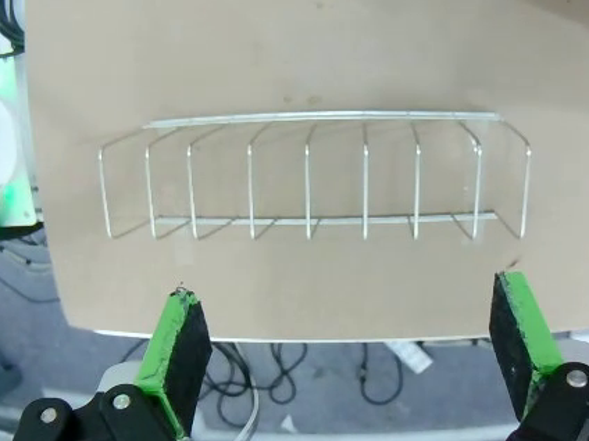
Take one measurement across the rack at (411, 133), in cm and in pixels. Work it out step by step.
Actual size ~ 10.7 cm
Opposite edges: (314, 112), (314, 237)
Size in pixels = 237 - 112 = 125 px
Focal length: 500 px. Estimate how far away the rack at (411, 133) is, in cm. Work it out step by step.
Distance = focal length * actual size / size in pixels = 500 * 10.7 / 125 = 42.8 cm
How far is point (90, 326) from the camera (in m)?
0.462
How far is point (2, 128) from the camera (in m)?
0.532
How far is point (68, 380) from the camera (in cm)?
155.6
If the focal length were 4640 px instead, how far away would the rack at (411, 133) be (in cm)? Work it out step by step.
Distance = focal length * actual size / size in pixels = 4640 * 10.7 / 125 = 397.2 cm
